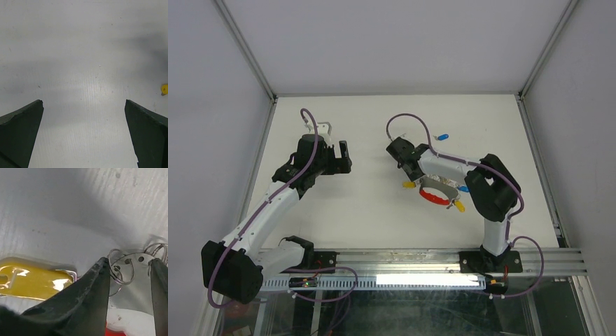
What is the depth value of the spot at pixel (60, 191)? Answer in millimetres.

Estimated at 145 millimetres.

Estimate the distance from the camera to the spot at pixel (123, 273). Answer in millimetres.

178 millimetres.

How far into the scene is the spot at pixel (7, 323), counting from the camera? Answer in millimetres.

About 39 millimetres.

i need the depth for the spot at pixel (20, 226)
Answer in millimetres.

Maybe 150 millimetres.

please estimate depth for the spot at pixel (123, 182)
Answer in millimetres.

The spot at pixel (123, 182) sits about 148 millimetres away.

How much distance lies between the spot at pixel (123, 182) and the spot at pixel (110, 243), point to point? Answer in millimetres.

Somewhere around 40 millimetres.

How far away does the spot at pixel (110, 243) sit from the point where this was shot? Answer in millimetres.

I'd estimate 165 millimetres.

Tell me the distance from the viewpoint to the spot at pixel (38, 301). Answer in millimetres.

Looks like 176 millimetres.

